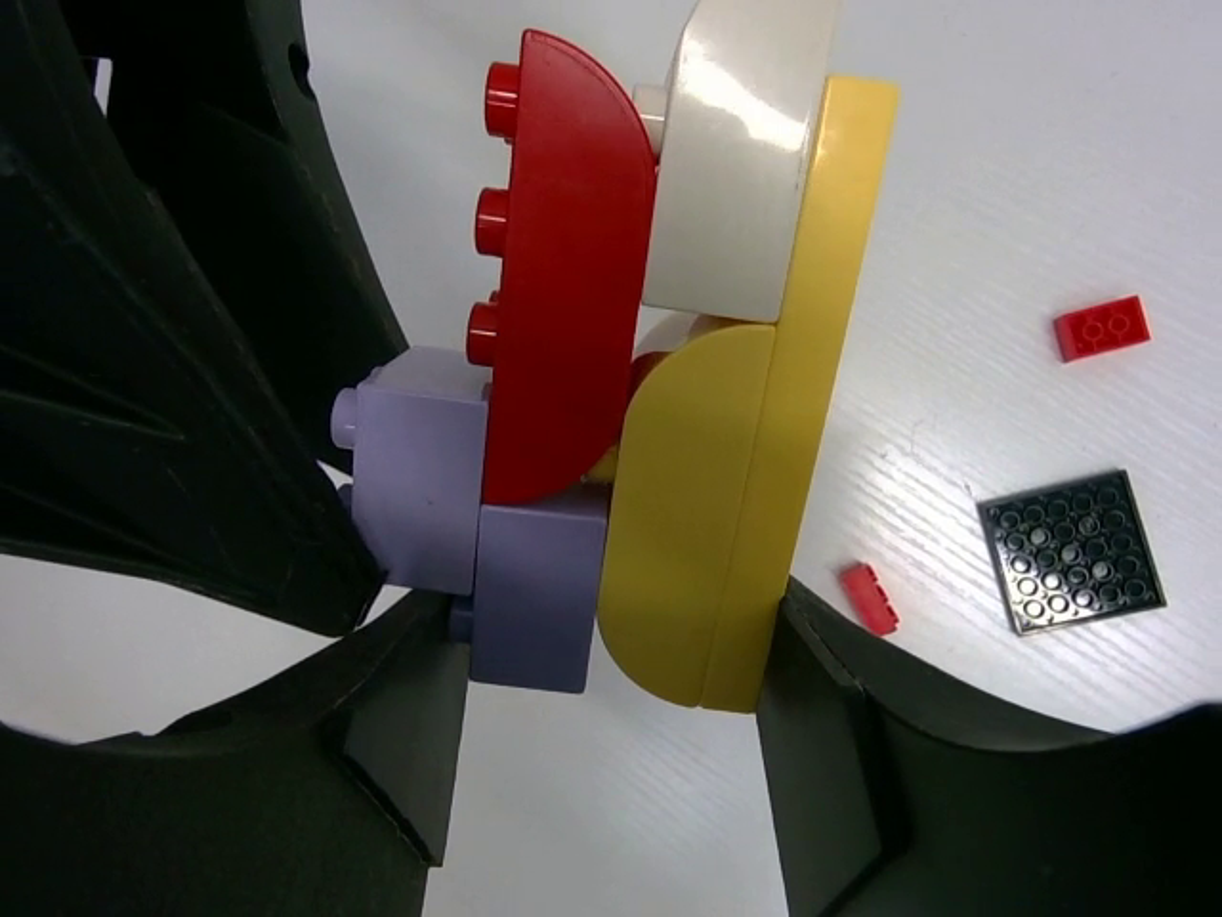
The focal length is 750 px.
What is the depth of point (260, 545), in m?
0.105
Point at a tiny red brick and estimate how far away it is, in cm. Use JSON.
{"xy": [1089, 333], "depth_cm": 25.3}
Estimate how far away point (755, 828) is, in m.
0.281
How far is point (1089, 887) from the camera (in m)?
0.047
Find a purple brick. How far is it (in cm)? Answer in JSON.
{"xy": [541, 549], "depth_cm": 11.4}
